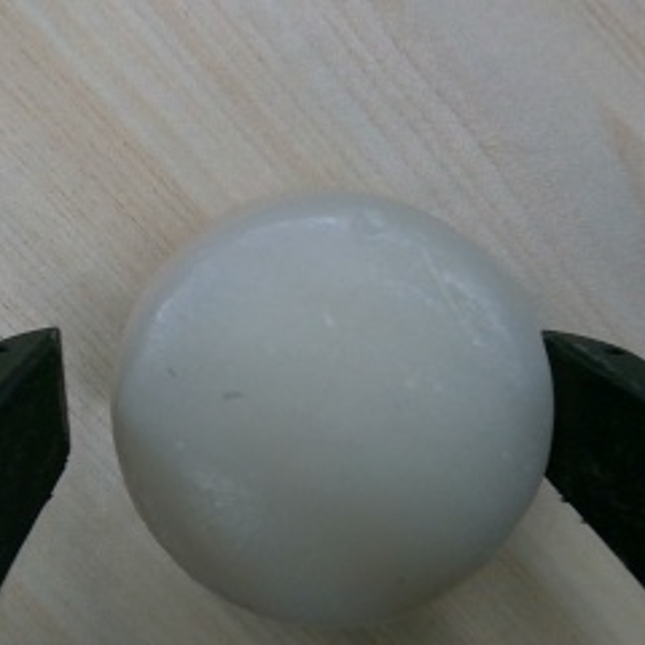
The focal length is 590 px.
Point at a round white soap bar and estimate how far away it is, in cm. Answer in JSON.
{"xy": [331, 396], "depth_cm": 7.7}
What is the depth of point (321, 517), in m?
0.079
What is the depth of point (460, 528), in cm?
7.9
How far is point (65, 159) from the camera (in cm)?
11.3
